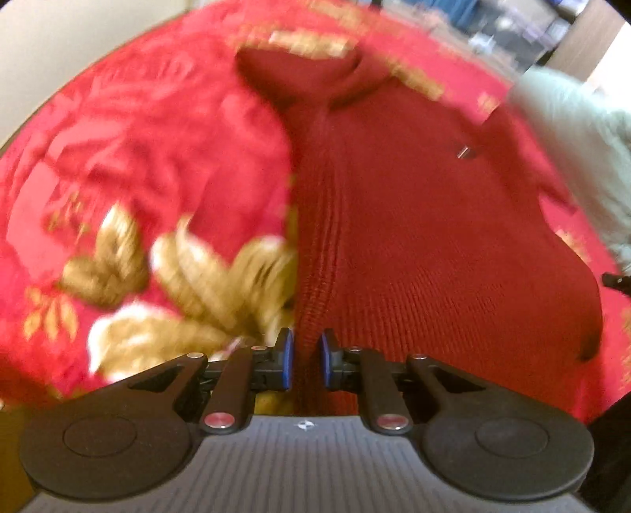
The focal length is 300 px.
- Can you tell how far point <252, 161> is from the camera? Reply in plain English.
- The z-distance from the camera to point <252, 161> is 26.1 cm.
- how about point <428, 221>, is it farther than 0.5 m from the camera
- nope
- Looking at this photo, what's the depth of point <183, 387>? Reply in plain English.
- Point <183, 387> appears at a camera distance of 7.1 cm.
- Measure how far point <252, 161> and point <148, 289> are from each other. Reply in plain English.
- Point <148, 289> lies at a distance from point <252, 161> of about 15.0 cm.
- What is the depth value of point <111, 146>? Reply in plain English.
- In this image, the depth of point <111, 146> is roughly 22.1 cm.
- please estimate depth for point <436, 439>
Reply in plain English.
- The camera sees point <436, 439> at a depth of 5.1 cm.
